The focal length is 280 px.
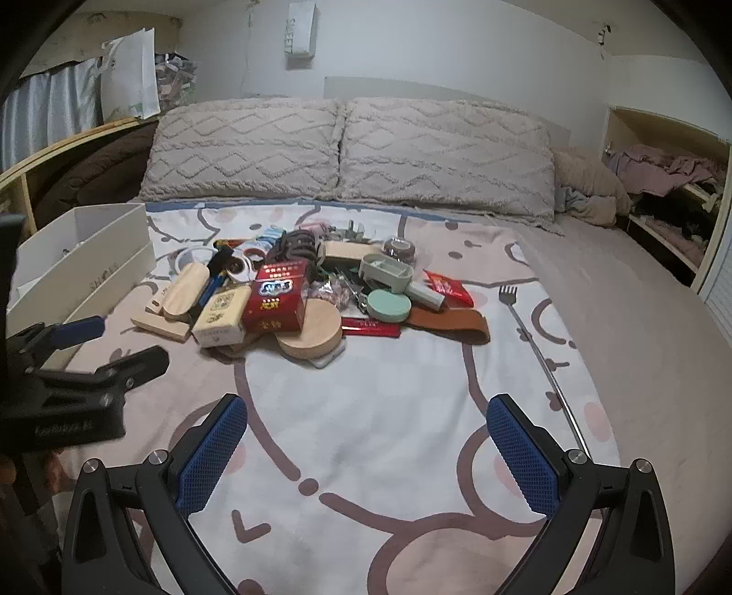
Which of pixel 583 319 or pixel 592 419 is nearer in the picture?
pixel 592 419

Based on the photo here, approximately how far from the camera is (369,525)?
0.475 ft

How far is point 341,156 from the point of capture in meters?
0.718

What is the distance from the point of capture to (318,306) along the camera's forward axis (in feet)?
0.928

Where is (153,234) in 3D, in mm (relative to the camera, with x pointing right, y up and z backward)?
(-459, 173, -459)

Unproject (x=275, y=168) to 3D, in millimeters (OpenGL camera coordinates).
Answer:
(-249, 396, -659)

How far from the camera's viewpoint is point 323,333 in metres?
0.259

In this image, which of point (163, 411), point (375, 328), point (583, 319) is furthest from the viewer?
point (583, 319)

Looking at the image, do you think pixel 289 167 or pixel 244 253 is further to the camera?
pixel 289 167

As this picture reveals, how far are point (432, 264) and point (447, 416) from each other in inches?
10.47

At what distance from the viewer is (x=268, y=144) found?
65.1 centimetres

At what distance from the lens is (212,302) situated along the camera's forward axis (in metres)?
0.262

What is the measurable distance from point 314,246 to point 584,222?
1031mm

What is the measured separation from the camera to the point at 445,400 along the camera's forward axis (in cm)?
23.1

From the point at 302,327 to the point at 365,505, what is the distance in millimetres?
166

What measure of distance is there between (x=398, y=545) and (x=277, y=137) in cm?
87.1

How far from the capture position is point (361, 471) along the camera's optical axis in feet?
0.584
